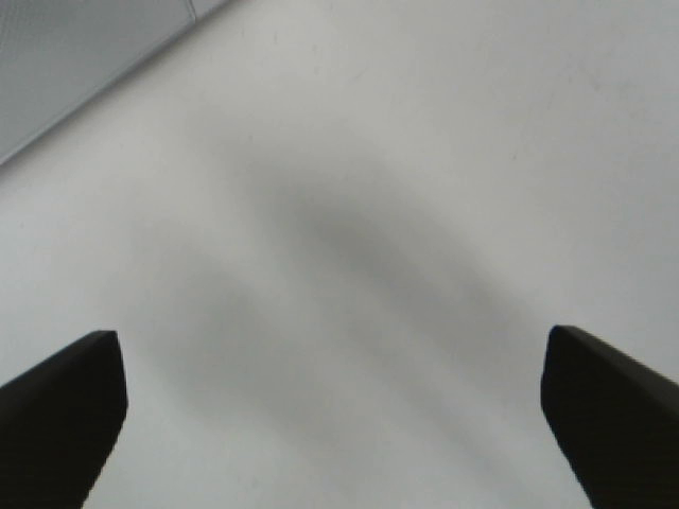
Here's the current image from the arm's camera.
- proximity winner the spot at pixel 76,443 vs the spot at pixel 677,259: the spot at pixel 76,443
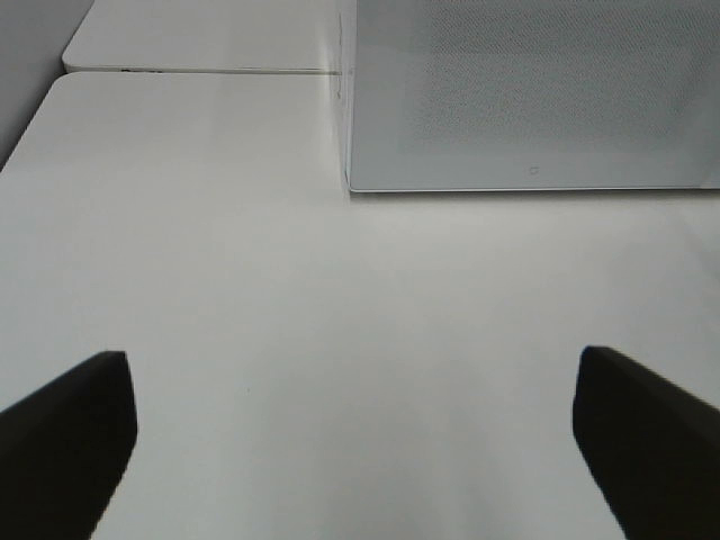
- proximity winner the spot at pixel 111,155 vs the spot at pixel 649,253: the spot at pixel 649,253
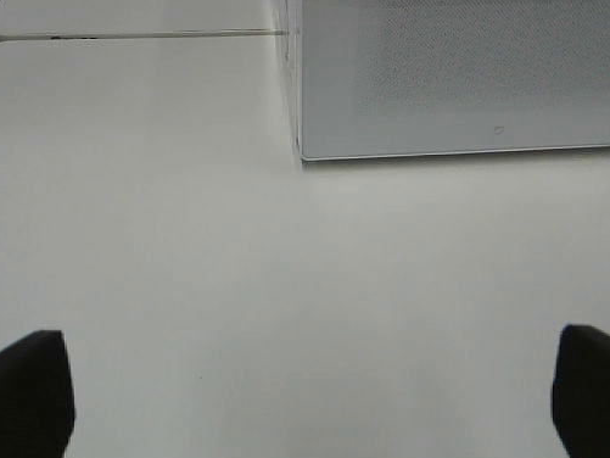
- proximity winner the spot at pixel 582,283 vs the spot at pixel 88,37: the spot at pixel 582,283
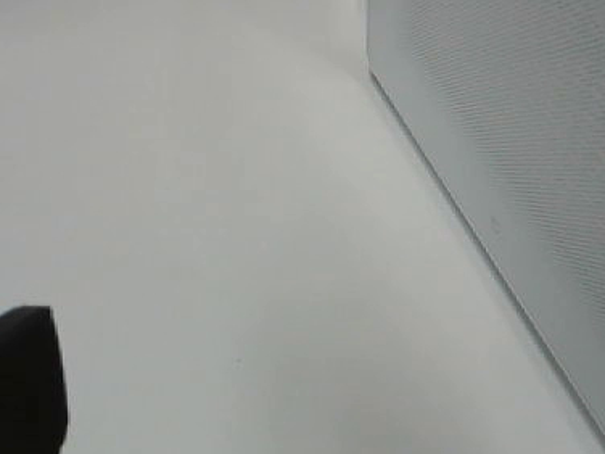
- proximity winner the spot at pixel 222,363 vs the spot at pixel 153,31: the spot at pixel 222,363
